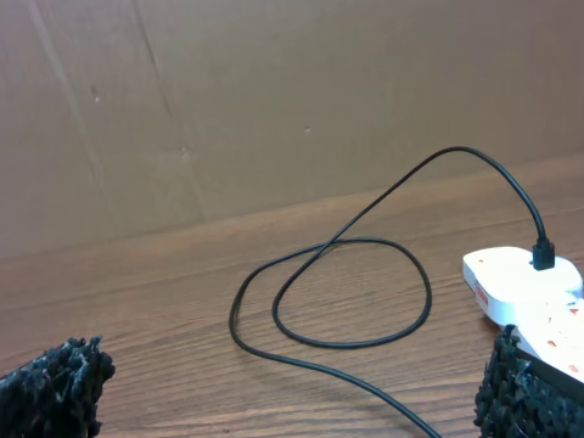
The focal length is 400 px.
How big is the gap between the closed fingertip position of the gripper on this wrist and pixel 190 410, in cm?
26.5

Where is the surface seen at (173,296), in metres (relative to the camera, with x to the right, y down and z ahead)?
(-0.140, 0.091, 0.470)

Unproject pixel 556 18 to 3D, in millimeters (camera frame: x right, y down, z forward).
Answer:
(355, -269, 519)

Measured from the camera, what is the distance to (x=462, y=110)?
568 millimetres

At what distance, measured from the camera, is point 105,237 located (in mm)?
666

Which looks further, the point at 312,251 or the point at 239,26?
the point at 239,26

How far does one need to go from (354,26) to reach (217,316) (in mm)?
413

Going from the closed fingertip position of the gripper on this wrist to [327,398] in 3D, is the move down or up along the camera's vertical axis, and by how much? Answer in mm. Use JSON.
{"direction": "down", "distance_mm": 102}

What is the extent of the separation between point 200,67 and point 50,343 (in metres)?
0.39

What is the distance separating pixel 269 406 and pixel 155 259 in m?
0.33

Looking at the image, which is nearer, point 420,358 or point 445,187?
point 420,358

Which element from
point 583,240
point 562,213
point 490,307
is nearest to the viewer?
point 490,307

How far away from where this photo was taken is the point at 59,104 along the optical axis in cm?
57.8

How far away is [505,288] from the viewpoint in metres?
0.29

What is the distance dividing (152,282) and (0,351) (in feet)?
0.58

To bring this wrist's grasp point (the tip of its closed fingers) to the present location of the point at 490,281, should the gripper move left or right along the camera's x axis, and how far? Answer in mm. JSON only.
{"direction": "right", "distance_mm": 153}

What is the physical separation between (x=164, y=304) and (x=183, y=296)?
0.88 inches

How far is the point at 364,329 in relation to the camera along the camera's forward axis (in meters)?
0.36

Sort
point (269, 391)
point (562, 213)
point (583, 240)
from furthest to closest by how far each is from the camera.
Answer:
point (562, 213)
point (583, 240)
point (269, 391)

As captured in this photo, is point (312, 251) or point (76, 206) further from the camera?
point (76, 206)

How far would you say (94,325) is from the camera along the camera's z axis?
0.45m

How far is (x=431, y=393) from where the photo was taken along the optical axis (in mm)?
284

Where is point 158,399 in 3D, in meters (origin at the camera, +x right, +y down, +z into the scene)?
(-0.112, 0.153, 0.334)

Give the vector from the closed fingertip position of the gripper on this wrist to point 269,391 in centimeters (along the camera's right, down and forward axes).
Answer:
(-1.9, 10.4, 22.2)

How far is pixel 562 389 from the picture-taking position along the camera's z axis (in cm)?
6.8

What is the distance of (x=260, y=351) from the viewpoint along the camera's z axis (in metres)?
0.36

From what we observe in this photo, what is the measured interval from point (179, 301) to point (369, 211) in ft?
0.92
